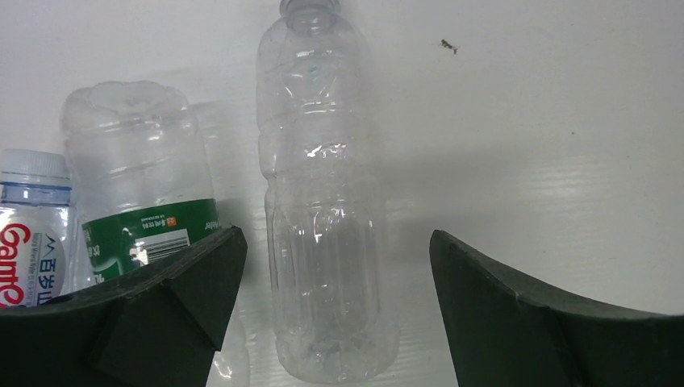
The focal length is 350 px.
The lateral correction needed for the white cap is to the left.
